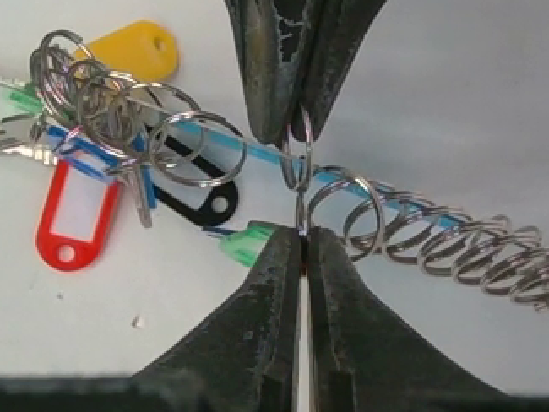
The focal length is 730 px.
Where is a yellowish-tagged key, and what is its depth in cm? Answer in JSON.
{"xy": [134, 49], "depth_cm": 26.9}
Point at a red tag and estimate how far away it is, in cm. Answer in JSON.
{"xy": [70, 252], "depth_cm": 25.4}
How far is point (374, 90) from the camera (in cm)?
29.7
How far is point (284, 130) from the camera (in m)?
0.158
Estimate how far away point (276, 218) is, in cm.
27.6
